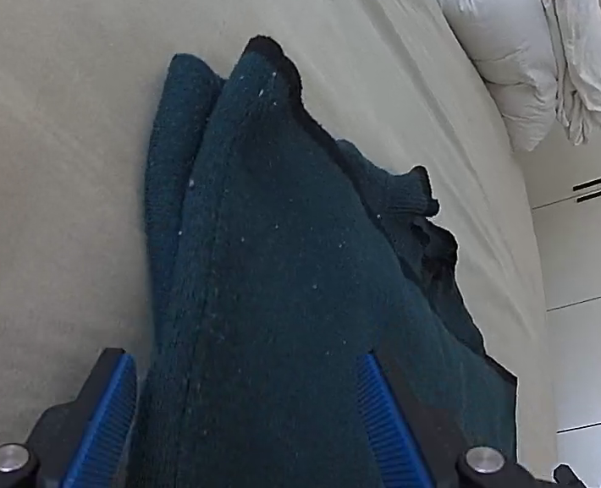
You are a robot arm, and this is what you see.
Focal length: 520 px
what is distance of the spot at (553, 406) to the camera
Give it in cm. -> 97.5
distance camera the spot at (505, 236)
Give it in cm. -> 80.5
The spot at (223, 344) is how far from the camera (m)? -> 0.148
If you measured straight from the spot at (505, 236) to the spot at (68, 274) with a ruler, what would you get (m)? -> 0.793
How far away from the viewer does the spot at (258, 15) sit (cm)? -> 24.7
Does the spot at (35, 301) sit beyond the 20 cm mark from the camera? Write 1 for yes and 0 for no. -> 0
